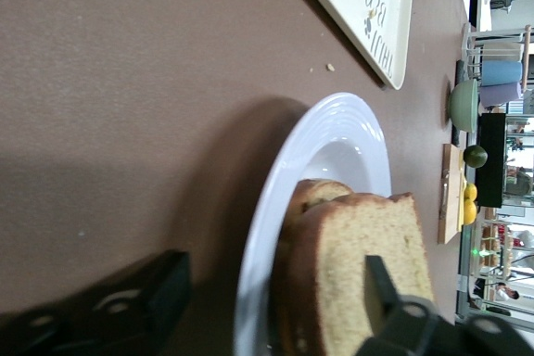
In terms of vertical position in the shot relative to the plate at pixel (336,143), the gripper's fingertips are further down.
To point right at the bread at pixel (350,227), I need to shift 1.5 inches right and 0.5 inches up.
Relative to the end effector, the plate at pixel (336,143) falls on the right.
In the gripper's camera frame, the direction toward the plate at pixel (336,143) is up.
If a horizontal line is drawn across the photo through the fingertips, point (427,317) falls below it.
